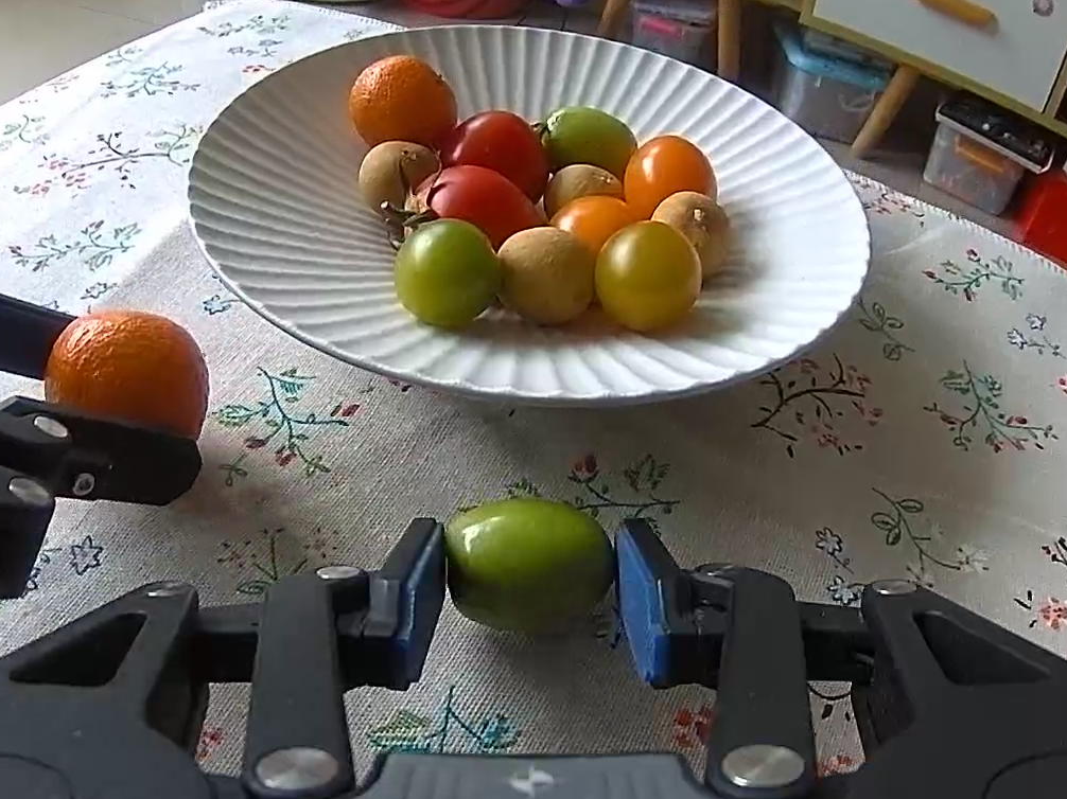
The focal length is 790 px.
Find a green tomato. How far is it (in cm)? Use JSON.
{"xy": [530, 568], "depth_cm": 12.9}
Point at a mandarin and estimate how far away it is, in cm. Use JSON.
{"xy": [127, 372], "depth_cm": 15.8}
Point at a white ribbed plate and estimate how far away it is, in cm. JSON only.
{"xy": [281, 261], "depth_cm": 19.9}
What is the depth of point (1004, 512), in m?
0.20
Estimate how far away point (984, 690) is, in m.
0.06
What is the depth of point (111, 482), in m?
0.14
